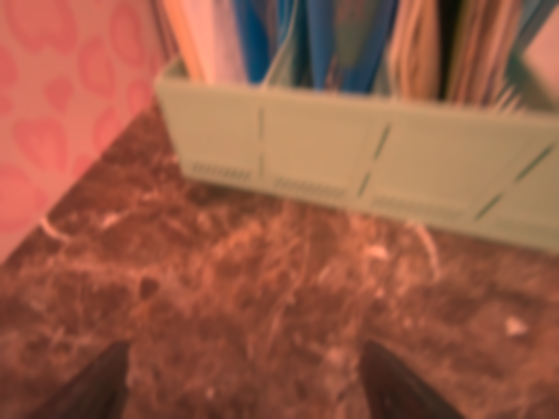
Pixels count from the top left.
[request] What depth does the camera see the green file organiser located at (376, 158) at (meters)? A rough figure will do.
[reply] 0.17 meters
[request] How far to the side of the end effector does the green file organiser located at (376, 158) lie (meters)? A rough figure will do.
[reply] 0.09 meters to the right
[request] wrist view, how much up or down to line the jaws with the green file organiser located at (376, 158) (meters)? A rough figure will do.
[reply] 0.05 meters up
